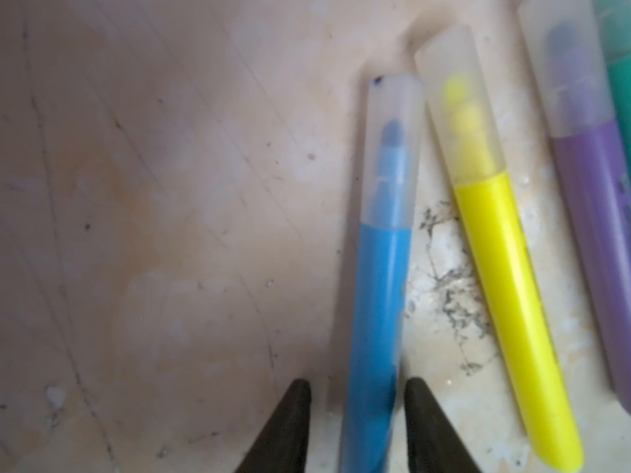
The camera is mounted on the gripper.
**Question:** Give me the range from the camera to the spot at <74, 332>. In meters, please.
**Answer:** 0.099

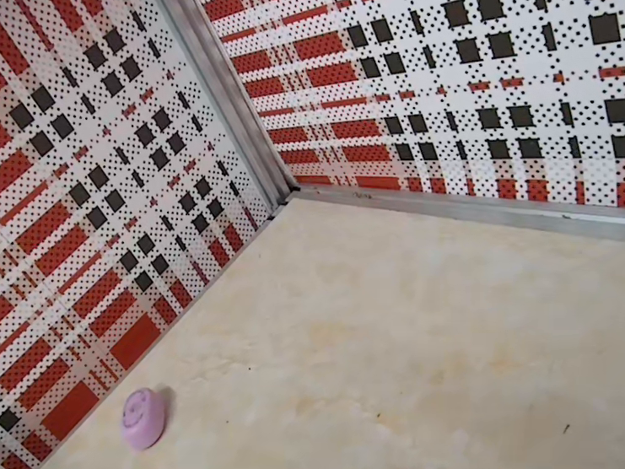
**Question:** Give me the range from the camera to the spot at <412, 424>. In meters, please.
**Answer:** 0.427

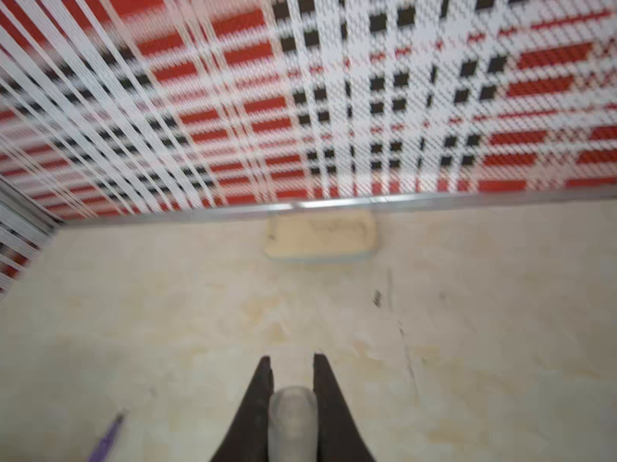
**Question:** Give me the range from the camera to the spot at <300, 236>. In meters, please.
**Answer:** 0.388

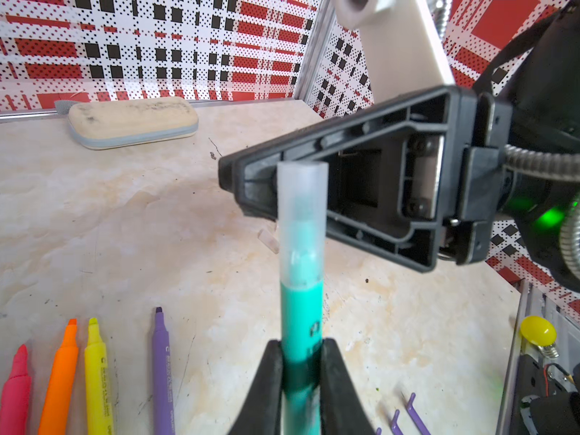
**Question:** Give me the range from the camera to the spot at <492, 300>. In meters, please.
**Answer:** 0.445

